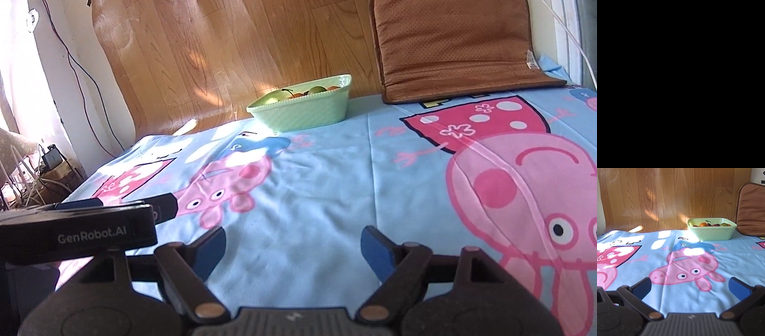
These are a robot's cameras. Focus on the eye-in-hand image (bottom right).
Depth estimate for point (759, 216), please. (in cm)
About 51.9 centimeters.

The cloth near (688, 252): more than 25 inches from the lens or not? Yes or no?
No.

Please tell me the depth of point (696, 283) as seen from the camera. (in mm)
About 234 millimeters.

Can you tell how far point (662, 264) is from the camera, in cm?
About 30.5 centimeters.

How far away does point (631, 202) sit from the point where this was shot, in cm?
About 54.8 centimeters.

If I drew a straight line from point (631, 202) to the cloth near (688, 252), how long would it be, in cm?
About 41.5 centimeters.

